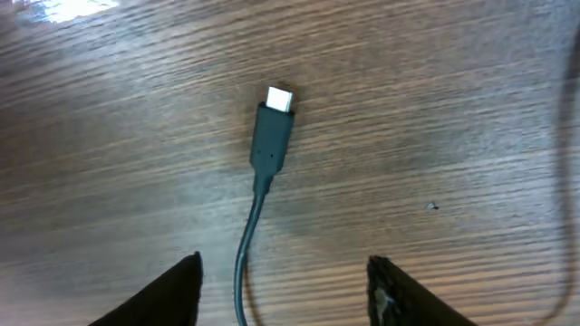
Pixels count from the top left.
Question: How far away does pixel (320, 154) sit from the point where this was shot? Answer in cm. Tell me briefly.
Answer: 10.8 centimeters.

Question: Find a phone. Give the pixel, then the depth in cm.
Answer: I can't tell, because I don't see any phone.

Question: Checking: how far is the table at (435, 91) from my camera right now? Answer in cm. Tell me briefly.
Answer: About 9.4 centimeters from the camera.

